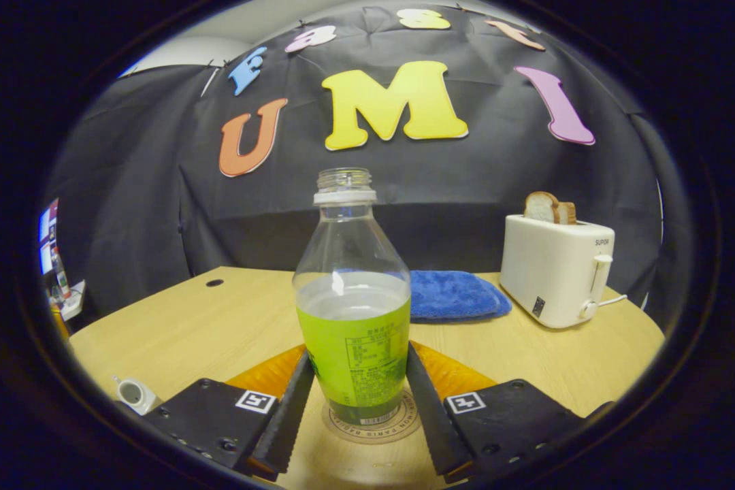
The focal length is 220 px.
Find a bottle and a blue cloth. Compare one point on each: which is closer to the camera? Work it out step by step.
Bottle: pixel (350, 281), depth: about 9.2 cm
Blue cloth: pixel (453, 297), depth: about 32.2 cm
Compare the depths: 9.2 < 32.2
Closer to the camera: bottle
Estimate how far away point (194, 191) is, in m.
0.726
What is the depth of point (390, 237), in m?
0.501
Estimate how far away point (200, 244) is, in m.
0.772
